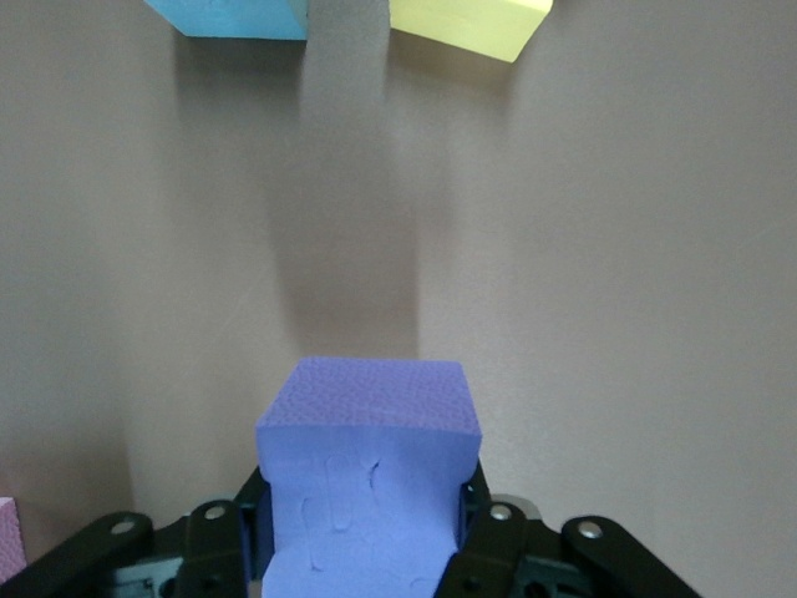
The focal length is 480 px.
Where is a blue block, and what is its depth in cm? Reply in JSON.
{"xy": [262, 19], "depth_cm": 20.9}
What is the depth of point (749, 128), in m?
0.239
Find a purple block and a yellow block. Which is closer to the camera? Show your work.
Purple block: pixel (369, 442), depth ~ 12.8 cm
Yellow block: pixel (493, 28), depth ~ 20.2 cm
Depths: 12.8 < 20.2
Closer: purple block
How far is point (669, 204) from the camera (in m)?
0.246
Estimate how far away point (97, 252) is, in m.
0.250
